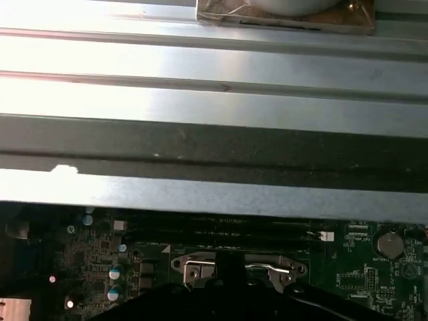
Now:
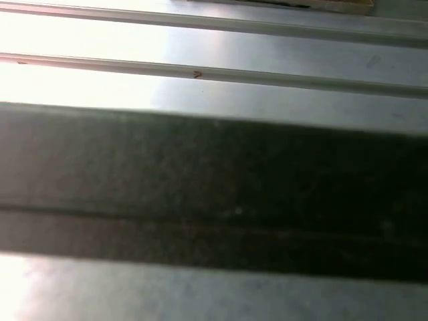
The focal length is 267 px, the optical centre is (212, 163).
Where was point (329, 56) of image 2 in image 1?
[338, 71]
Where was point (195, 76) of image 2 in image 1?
[225, 90]
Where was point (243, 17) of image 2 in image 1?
[265, 39]
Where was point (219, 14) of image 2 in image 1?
[244, 37]
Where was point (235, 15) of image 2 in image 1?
[259, 38]
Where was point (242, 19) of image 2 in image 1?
[264, 41]
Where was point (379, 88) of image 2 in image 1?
[382, 97]
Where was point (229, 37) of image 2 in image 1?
[254, 57]
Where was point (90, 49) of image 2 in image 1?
[135, 68]
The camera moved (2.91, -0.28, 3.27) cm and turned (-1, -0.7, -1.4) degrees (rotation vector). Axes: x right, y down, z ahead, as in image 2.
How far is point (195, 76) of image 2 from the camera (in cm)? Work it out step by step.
Match in image 1: (225, 90)
Lens distortion: small
Without the rotation = (225, 90) rotated by (1, 0.7, 1.4) degrees = (230, 85)
Disparity in x = 230 - 195 = 35 px
Pixels from centre = 230 - 212 = 18 px
Depth = (focal length * move right - pixels from centre * move ahead) / disparity = (267 * 2.91 - 18 * 3.27) / 35 = (776.97 - 58.86) / 35 = 718.11 / 35 = 20.5 cm
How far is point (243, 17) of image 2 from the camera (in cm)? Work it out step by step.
Match in image 1: (265, 39)
Lens distortion: small
Without the rotation = (265, 39) rotated by (1, 0.7, 1.4) degrees = (272, 34)
Disparity in x = 272 - 243 = 29 px
Pixels from centre = 272 - 212 = 60 px
Depth = (focal length * move right - pixels from centre * move ahead) / disparity = (267 * 2.91 - 60 * 3.27) / 29 = (776.97 - 196.2) / 29 = 580.77 / 29 = 20.0 cm
